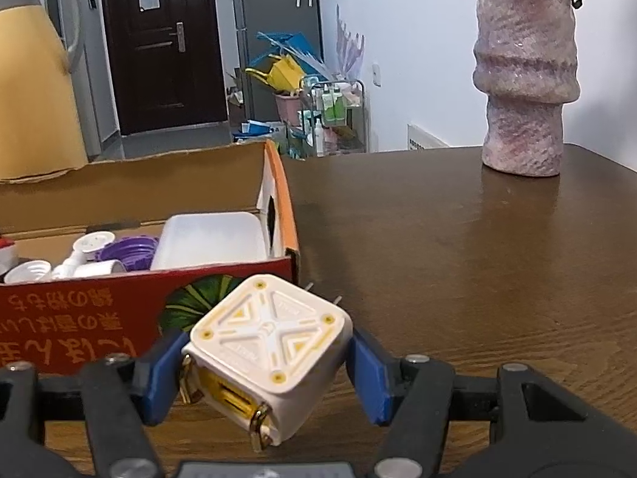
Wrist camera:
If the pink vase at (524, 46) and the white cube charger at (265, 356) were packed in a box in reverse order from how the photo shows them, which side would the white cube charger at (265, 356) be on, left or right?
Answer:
Right.
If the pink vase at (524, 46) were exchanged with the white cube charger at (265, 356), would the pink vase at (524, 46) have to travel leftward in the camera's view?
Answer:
Yes.
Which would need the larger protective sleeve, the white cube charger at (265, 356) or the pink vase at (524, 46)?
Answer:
The pink vase.
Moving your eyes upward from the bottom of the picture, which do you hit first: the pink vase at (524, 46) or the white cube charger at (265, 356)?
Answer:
The white cube charger.
